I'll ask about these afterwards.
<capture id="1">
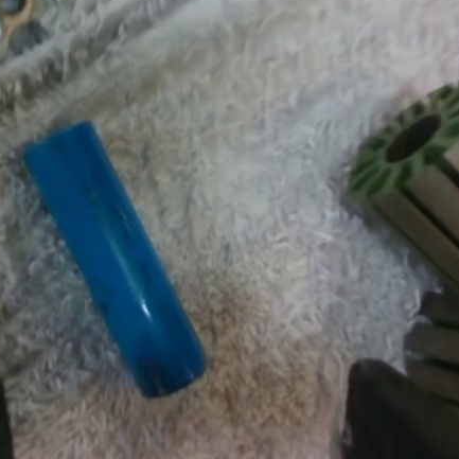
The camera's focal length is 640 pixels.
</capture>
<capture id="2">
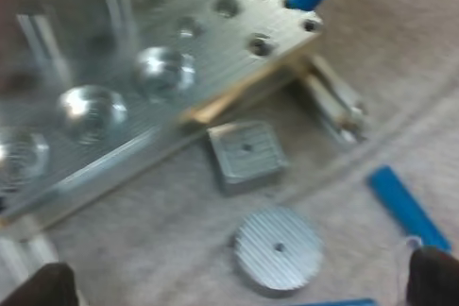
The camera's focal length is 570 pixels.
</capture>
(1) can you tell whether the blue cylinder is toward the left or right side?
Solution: right
